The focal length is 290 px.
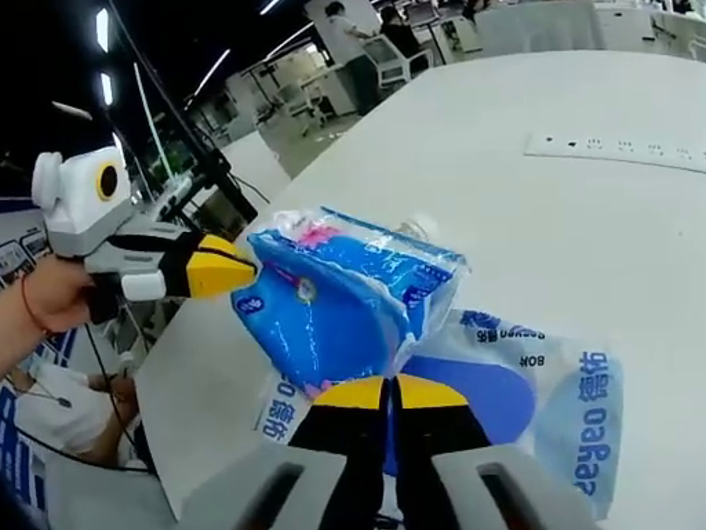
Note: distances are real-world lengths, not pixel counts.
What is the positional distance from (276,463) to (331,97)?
4.622 meters

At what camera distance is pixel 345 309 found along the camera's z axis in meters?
0.158

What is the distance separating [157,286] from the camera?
160 millimetres

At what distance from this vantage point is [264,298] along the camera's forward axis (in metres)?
0.185

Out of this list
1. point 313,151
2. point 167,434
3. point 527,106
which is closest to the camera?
point 167,434

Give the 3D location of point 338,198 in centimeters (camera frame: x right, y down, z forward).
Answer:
(-2.3, -10.1, 43.2)

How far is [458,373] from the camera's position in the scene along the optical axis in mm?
148

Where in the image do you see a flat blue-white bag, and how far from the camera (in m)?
[575, 421], 0.096 m

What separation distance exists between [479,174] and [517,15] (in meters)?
0.824

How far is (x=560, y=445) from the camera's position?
95 millimetres

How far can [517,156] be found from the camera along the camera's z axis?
29.1cm

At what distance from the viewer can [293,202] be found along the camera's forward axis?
0.513 metres

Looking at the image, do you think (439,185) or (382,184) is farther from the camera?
(382,184)

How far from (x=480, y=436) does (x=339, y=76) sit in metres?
4.218

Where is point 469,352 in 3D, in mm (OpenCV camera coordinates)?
(67, 53, 156)

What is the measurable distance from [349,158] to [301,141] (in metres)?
4.023

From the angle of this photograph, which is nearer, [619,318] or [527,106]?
[619,318]

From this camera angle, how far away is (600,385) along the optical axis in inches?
3.78
